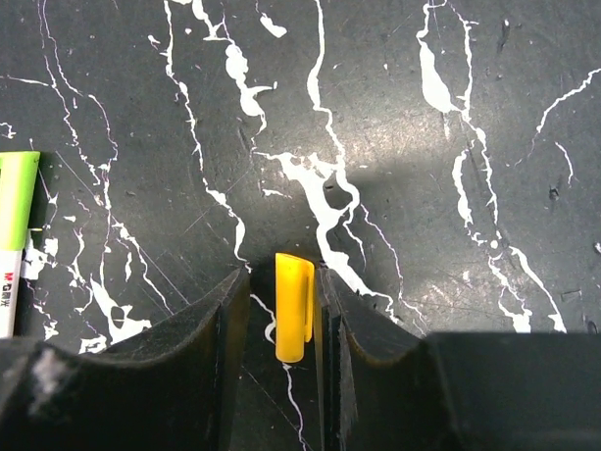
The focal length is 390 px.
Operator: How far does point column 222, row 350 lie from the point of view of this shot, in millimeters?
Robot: Somewhere near 93 millimeters.
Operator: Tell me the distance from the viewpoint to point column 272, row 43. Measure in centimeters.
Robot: Close to 14.8 centimeters.
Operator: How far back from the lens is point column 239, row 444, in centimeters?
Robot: The depth is 16.2 centimeters.
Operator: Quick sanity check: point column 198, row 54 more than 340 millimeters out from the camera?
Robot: No
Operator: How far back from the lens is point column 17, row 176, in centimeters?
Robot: Estimated at 15.3 centimeters.
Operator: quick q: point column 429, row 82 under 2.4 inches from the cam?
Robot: No
